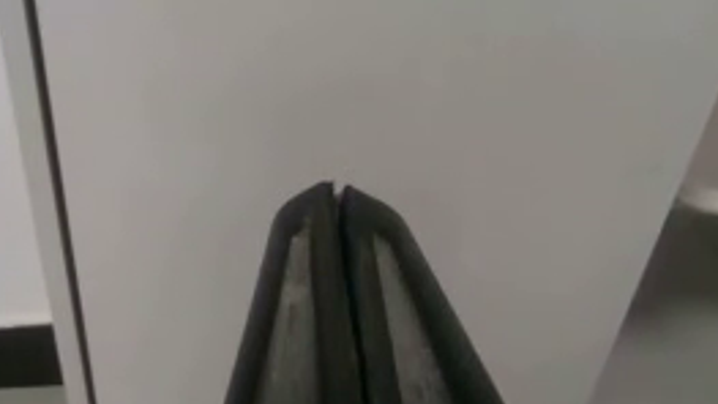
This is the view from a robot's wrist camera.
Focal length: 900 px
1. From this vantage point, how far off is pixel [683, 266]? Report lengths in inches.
The camera is 31 inches from pixel [683, 266].
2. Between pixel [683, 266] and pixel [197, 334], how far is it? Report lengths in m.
I'd say 0.55 metres.
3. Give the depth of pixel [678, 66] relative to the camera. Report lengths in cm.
Roughly 34 centimetres from the viewpoint.
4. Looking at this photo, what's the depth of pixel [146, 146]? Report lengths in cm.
Around 31 centimetres.
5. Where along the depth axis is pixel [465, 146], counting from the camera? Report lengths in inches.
Somewhere near 14 inches.
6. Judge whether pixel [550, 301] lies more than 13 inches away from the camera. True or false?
True.
